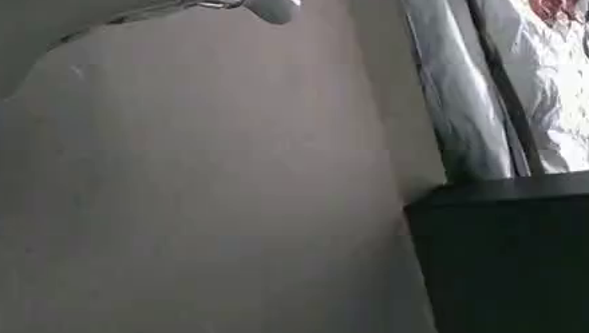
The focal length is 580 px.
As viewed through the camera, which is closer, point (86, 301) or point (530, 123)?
point (86, 301)

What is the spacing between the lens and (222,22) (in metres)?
0.223

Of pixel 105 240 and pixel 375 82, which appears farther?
pixel 375 82

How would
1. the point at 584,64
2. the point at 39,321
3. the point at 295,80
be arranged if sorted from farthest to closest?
the point at 584,64 > the point at 295,80 > the point at 39,321

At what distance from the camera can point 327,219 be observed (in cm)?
25.2

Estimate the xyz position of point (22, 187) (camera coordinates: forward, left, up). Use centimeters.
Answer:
(16.8, 7.4, -0.5)

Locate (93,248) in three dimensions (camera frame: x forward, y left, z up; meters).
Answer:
(0.180, 0.058, -0.023)

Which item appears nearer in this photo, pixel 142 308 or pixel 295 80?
pixel 142 308

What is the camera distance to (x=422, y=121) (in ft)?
1.016

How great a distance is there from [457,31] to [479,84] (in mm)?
32

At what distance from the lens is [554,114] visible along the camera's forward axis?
0.300 m

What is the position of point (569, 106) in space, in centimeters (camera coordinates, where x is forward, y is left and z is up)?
(30.6, -15.6, 3.4)

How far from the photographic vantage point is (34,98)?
17.3cm

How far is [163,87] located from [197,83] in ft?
0.046

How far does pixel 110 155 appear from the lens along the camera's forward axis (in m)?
0.186

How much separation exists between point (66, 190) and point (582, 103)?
10.81 inches

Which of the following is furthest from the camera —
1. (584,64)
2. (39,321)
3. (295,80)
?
(584,64)

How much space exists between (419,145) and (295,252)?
10.5cm

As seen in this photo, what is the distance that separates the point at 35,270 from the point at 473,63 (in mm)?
230

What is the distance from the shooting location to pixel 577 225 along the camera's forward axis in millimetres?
220

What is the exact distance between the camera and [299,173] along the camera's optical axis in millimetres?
244

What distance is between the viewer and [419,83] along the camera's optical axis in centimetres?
31.2

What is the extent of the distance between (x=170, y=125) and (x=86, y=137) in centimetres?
3.0
